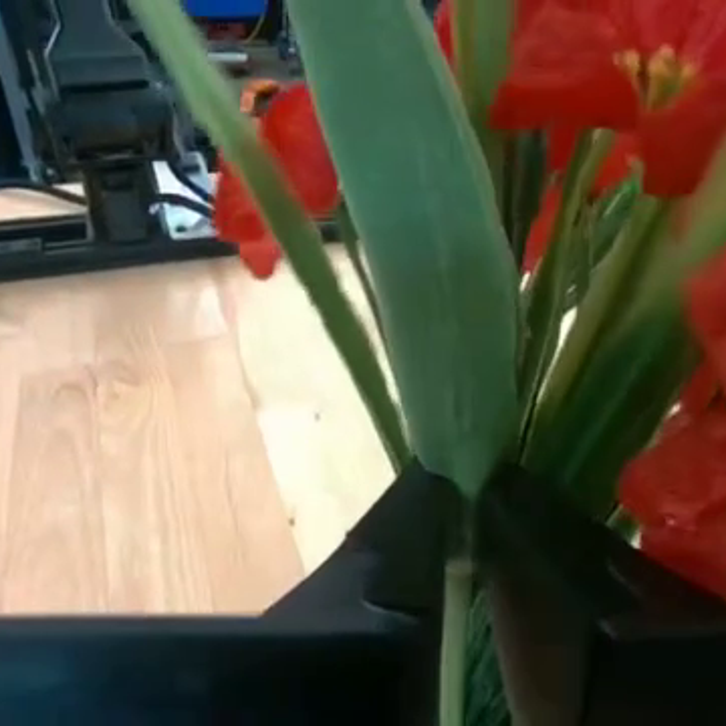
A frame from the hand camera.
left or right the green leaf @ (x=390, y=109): Left
